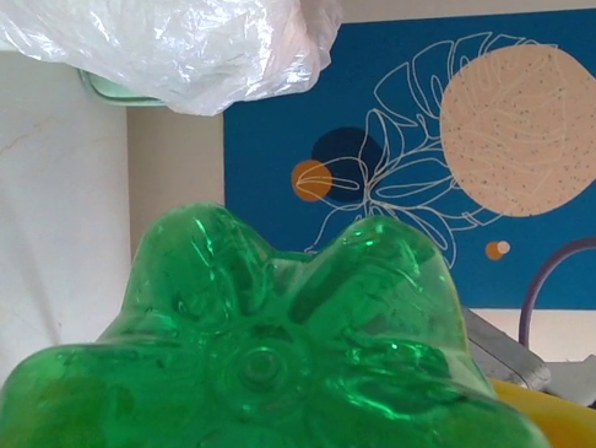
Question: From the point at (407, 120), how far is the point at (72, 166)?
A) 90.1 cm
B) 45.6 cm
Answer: B

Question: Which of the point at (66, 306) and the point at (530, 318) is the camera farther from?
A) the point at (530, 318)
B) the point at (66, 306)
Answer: A

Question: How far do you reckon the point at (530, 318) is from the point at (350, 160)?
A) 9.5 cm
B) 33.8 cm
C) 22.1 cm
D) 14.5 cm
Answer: B

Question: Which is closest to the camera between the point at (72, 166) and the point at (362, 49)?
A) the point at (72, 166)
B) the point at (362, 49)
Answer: A

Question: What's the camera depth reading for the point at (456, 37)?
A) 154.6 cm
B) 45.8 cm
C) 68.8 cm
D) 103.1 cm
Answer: C

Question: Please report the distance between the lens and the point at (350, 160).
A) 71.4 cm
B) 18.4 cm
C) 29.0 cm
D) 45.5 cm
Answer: A

